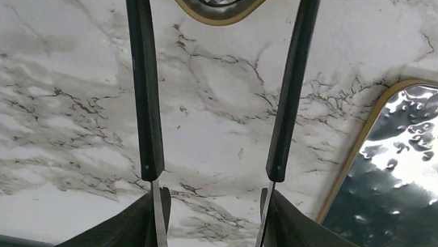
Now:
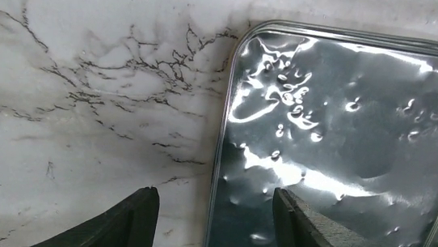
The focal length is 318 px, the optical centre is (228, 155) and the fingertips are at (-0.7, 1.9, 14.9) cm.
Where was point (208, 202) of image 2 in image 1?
[333, 189]
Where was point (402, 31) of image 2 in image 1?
out of view
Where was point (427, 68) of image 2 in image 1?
out of view
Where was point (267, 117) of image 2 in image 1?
[392, 140]
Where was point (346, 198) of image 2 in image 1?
[435, 204]
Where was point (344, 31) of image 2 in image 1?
out of view
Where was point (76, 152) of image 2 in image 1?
[259, 145]
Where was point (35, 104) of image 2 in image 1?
[244, 114]
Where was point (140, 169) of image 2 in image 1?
[295, 161]
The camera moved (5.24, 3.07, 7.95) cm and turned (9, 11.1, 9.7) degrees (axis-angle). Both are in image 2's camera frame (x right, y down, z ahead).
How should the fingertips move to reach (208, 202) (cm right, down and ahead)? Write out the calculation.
In image 1: (333, 189)
Lens distortion: small
Corrected for the turn = (333, 189) rotated by (-9, -11.1, -9.7) degrees = (278, 225)
Shift in x = 278 − 208 = 70 px
Pixels from centre = 278 − 228 = 50 px
Depth = (focal length × move right − pixels from centre × move ahead) / shift = (318 × 5.24 − 50 × 7.95) / 70 = (1666.32 − 397.5) / 70 = 1268.82 / 70 = 18.1 cm
Right of the camera = (x − centre x) × depth / focal length = (208 − 228) × 18.1 / 318 = -1.1 cm
Down from the camera = (y − centre y) × depth / focal length = (202 − 155) × 18.1 / 318 = 2.7 cm
From the fingertips = (right, down, depth) − fingertips = (-1.1, 2.7, 18.1) − (-0.7, 1.9, 14.9) = (-0.4, 0.8, 3.2) cm
Would the fingertips close on that exact spot? no
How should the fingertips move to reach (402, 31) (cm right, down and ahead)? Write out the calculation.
In image 1: out of view, so can't triangulate
Estimated depth ≈ 16.9 cm
Right of the camera = (x − centre x) × depth / focal length = (402 − 228) × 16.9 / 318 = 9.2 cm
Down from the camera = (y − centre y) × depth / focal length = (31 − 155) × 16.9 / 318 = -6.6 cm
From the fingertips = (right, down, depth) − fingertips = (9.2, -6.6, 16.9) − (-0.7, 1.9, 14.9) = (9.9, -8.5, 2.0) cm
Would the fingertips close on that exact spot? no
